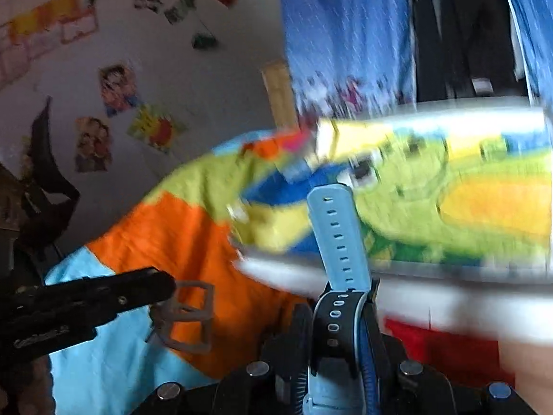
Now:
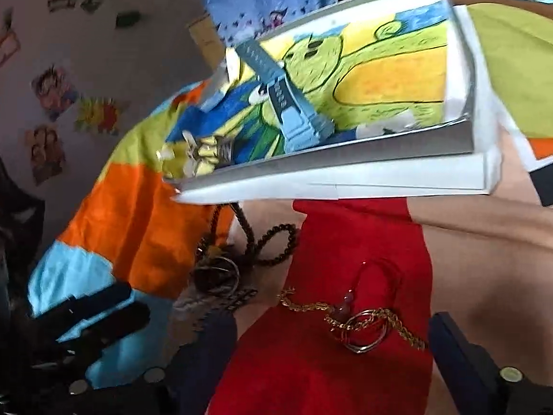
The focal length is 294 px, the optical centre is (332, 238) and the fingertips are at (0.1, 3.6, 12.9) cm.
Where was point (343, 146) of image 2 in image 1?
[460, 279]
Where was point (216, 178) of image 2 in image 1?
[293, 262]
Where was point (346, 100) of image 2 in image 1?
[450, 214]
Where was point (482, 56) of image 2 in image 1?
out of view
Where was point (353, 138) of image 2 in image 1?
[473, 275]
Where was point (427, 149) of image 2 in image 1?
[527, 292]
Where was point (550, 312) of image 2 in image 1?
out of view
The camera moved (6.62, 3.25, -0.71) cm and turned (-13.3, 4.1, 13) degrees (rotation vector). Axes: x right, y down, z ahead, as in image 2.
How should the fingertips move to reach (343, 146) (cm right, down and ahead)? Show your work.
In image 1: (460, 279)
Lens distortion: too large to triangulate
Estimated depth ~ 20.3 cm
Right of the camera ~ 0.8 cm
Down from the camera ~ -6.5 cm
From the fingertips = (right, down, depth) - fingertips = (0.8, -6.5, 20.3) - (0.1, 3.6, 12.9) = (0.7, -10.1, 7.4) cm
Between the fingers? no
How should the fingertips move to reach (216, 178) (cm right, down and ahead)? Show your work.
In image 1: (293, 262)
Lens distortion: too large to triangulate
Estimated depth ~ 27.9 cm
Right of the camera ~ -11.9 cm
Down from the camera ~ -6.1 cm
From the fingertips = (right, down, depth) - fingertips = (-11.9, -6.1, 27.9) - (0.1, 3.6, 12.9) = (-12.0, -9.7, 15.0) cm
Between the fingers? no
